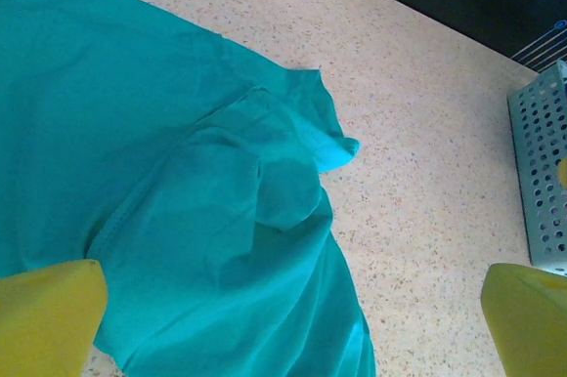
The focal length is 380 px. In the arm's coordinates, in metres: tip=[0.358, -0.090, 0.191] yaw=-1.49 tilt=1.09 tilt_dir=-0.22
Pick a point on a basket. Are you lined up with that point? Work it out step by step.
Basket: pixel (559, 218)
Going straight down, the gripper lands at: (172, 321)
Error right in the image ≈ 0.411 m
Error up in the image ≈ 0.127 m
Image right, in the arm's axes = (cos(yaw), sin(yaw)) = (cos(-1.49), sin(-1.49)) = (0.081, -0.997)
Image up, in the arm's axes = (-sin(yaw), cos(yaw)) = (0.997, 0.081)
Move = error right · image right + error up · image up = 0.411 · (0.081, -0.997) + 0.127 · (0.997, 0.081) = (0.160, -0.399) m
Target = tip + move = (0.358, -0.090) + (0.160, -0.399) = (0.518, -0.489) m
Length of the move = √(0.160² + (-0.399)²) = 0.430 m
Lined up (within 0.02 m)? 0.430 ≥ 0.02, so no
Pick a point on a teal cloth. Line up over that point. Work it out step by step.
Teal cloth: pixel (147, 147)
Going straight down, the gripper lands at: (172, 321)
Error right in the image ≈ -0.027 m
Error up in the image ≈ 0.102 m
Image right, in the arm's axes = (cos(yaw), sin(yaw)) = (cos(-1.49), sin(-1.49)) = (0.081, -0.997)
Image up, in the arm's axes = (-sin(yaw), cos(yaw)) = (0.997, 0.081)
Move = error right · image right + error up · image up = -0.027 · (0.081, -0.997) + 0.102 · (0.997, 0.081) = (0.100, 0.035) m
Target = tip + move = (0.358, -0.090) + (0.100, 0.035) = (0.458, -0.055) m
Length of the move = √(0.100² + 0.035²) = 0.106 m
Lined up already (within 0.02 m)? 0.106 ≥ 0.02, so no
